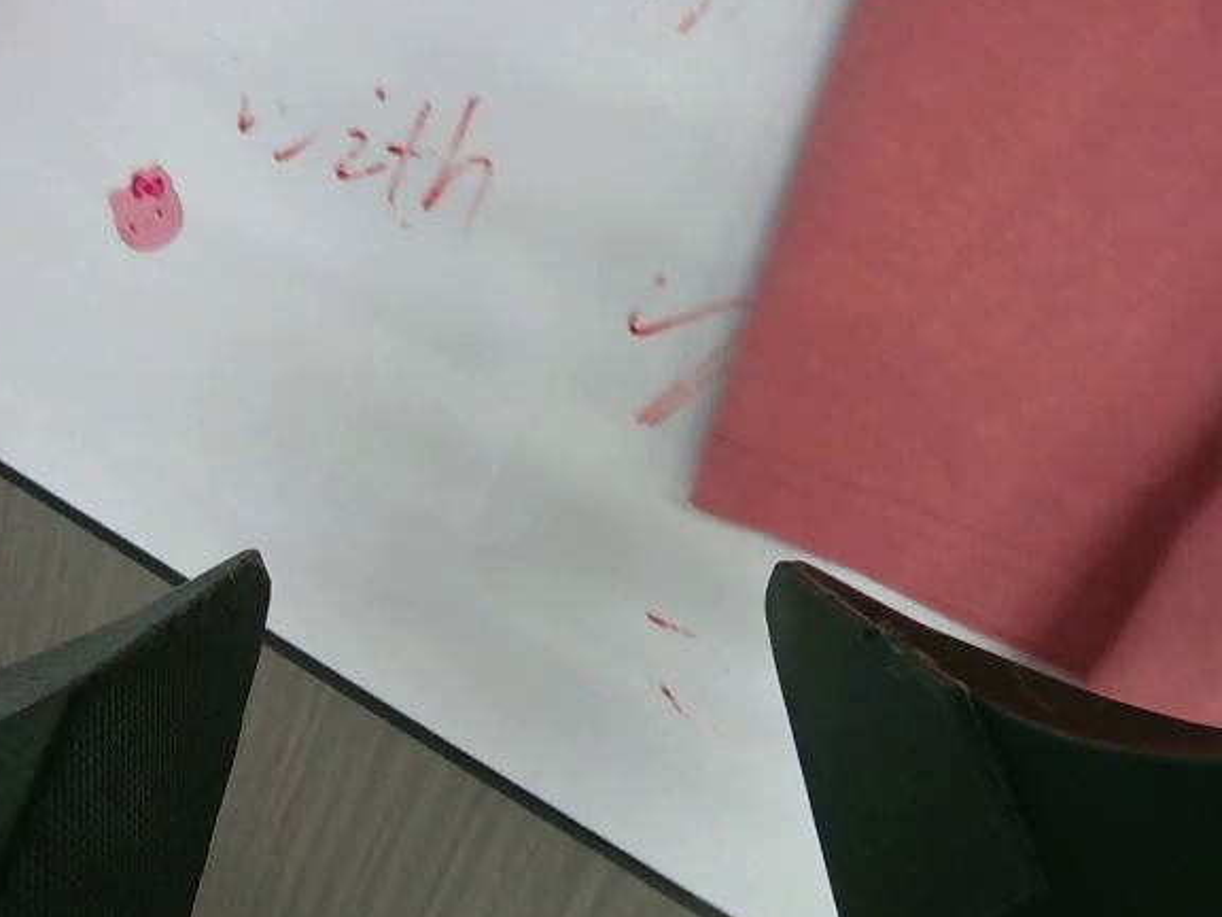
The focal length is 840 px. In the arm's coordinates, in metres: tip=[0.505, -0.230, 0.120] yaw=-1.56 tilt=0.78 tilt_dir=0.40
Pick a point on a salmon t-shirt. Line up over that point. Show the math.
Salmon t-shirt: at (970, 410)
Going straight down, the gripper lands at: (647, 481)
Error right in the picture ≈ 0.081 m
Error up in the picture ≈ 0.023 m
Picture right, in the arm's axes = (cos(yaw), sin(yaw)) = (cos(-1.56), sin(-1.56)) = (0.011, -1.000)
Picture up, in the arm's axes = (-sin(yaw), cos(yaw)) = (1.000, 0.011)
Move = error right × picture right + error up × picture up = 0.081 × (0.011, -1.000) + 0.023 × (1.000, 0.011) = (0.024, -0.081) m
Target = tip + move = (0.505, -0.230) + (0.024, -0.081) = (0.529, -0.311) m
Length of the move = √(0.024² + (-0.081)²) = 0.084 m
Already lined up (within 0.02 m)? 0.084 ≥ 0.02, so no
